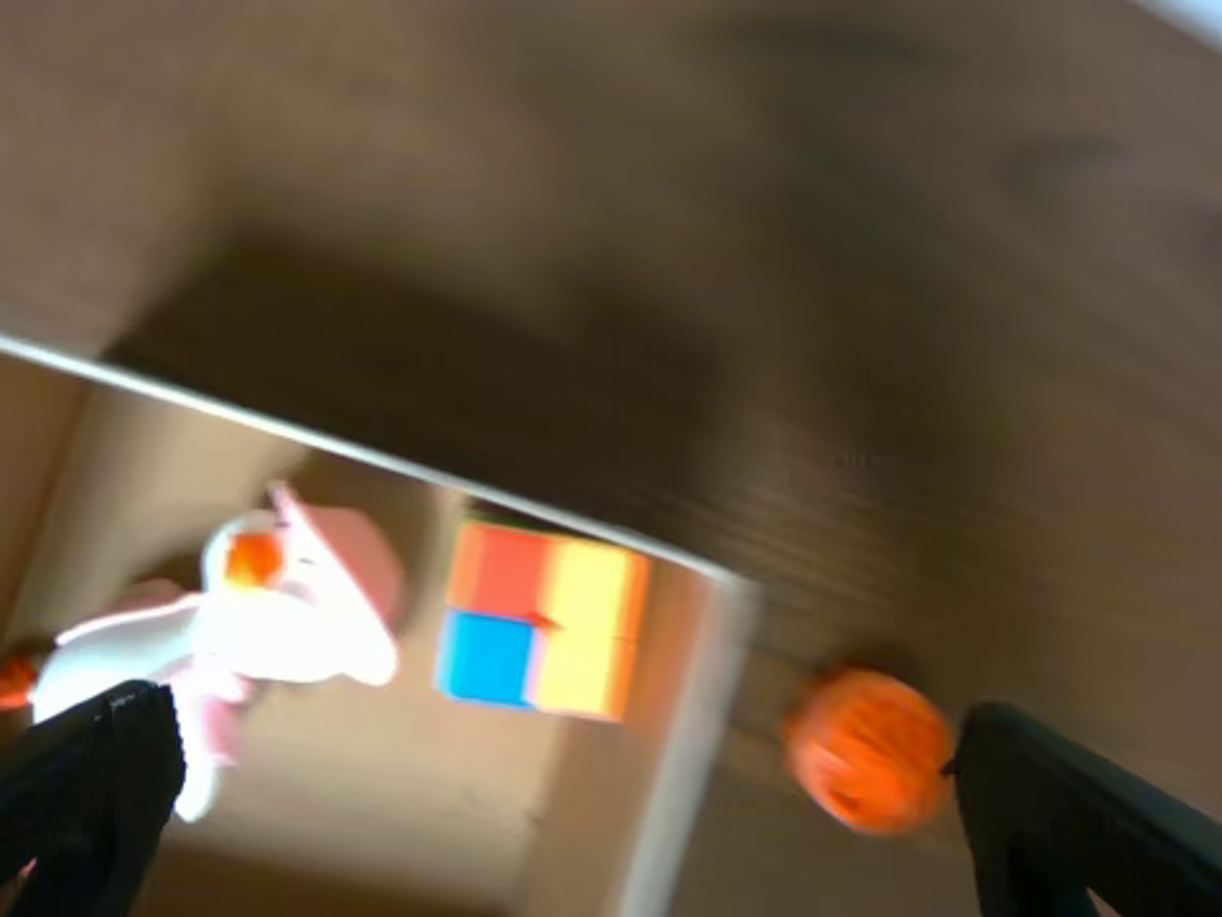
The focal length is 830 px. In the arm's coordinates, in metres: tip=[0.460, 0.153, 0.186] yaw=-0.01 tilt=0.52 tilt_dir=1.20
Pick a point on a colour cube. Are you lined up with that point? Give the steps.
Colour cube: pixel (548, 589)
Where the gripper would land: (464, 606)
Offset right in the image ≈ 0.024 m
Offset up in the image ≈ 0.004 m
Image right, in the arm's axes = (cos(yaw), sin(yaw)) = (cos(-0.01), sin(-0.01)) = (1.000, -0.010)
Image up, in the arm's axes = (-sin(yaw), cos(yaw)) = (0.010, 1.000)
Move = offset right × image right + offset up × image up = 0.024 × (1.000, -0.010) + 0.004 × (0.010, 1.000) = (0.024, 0.004) m
New position = tip + move = (0.460, 0.153) + (0.024, 0.004) = (0.484, 0.157) m
Distance to move = √(0.024² + 0.004²) = 0.024 m
Lined up (within 0.02 m)? 0.024 ≥ 0.02, so no
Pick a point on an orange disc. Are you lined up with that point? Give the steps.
Orange disc: pixel (869, 734)
Where the gripper would land: (464, 606)
Offset right in the image ≈ 0.144 m
Offset up in the image ≈ -0.052 m
Image right, in the arm's axes = (cos(yaw), sin(yaw)) = (cos(-0.01), sin(-0.01)) = (1.000, -0.010)
Image up, in the arm's axes = (-sin(yaw), cos(yaw)) = (0.010, 1.000)
Move = offset right × image right + offset up × image up = 0.144 × (1.000, -0.010) + (-0.052) × (0.010, 1.000) = (0.143, -0.053) m
New position = tip + move = (0.460, 0.153) + (0.143, -0.053) = (0.603, 0.100) m
Distance to move = √(0.143² + (-0.053)²) = 0.153 m
Lined up (within 0.02 m)? 0.153 ≥ 0.02, so no
